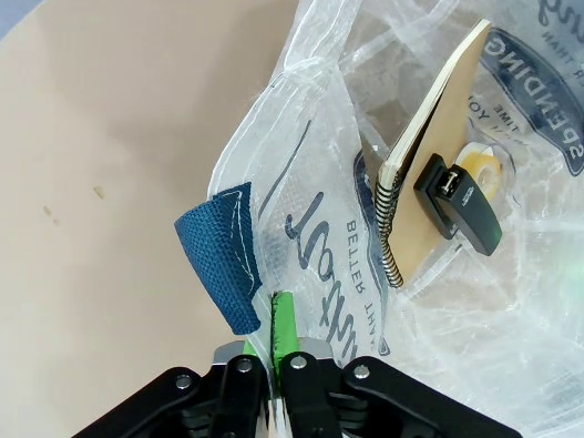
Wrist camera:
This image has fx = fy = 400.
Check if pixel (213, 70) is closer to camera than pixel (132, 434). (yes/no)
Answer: No
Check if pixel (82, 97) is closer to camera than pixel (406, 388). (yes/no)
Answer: No
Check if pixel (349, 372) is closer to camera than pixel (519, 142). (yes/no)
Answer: Yes
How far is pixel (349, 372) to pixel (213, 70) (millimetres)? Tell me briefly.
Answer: Close to 302 mm.
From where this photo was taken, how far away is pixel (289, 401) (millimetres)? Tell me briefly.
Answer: 91 mm or so.
